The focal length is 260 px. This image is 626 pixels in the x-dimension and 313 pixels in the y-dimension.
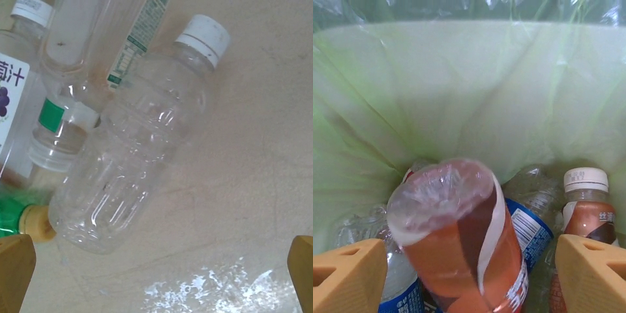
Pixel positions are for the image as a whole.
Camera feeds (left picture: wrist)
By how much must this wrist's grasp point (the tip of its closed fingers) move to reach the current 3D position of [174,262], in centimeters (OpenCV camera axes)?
(1.2, 5.0, 10.8)

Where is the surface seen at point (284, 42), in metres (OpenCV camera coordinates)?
(0.093, -0.083, 0.184)

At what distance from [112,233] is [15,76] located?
137mm

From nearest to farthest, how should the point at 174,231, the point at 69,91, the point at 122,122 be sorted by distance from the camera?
the point at 122,122 → the point at 69,91 → the point at 174,231

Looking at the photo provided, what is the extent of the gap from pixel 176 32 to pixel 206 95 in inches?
2.88

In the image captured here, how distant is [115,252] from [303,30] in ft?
0.729

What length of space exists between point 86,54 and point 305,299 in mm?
169

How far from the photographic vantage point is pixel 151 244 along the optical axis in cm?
20.6

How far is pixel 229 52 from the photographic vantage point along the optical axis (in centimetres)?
19.3

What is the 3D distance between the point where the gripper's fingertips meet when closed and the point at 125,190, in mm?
66

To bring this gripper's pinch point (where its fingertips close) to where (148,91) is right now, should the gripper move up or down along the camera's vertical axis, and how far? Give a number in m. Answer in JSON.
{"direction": "up", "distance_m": 0.073}

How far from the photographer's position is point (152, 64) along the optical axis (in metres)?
0.161

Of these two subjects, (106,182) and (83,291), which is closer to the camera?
(106,182)

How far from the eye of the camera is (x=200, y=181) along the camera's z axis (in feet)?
0.648

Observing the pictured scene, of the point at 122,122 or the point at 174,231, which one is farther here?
the point at 174,231

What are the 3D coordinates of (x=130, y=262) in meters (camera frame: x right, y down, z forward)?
(-0.021, 0.086, 0.210)

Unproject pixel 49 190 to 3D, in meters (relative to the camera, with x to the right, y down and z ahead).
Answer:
(-0.095, 0.030, 0.230)

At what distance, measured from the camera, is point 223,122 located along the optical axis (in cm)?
19.4

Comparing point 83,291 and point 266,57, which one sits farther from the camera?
point 83,291

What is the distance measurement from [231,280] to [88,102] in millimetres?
168

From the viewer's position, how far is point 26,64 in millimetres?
189

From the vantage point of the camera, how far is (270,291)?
0.604 feet

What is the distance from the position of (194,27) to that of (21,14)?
135 mm

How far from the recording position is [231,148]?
192 millimetres

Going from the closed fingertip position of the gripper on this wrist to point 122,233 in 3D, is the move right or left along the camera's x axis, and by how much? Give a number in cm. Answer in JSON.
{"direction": "left", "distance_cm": 2.3}

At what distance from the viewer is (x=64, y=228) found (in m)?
0.158

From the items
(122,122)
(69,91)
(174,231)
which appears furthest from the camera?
(174,231)
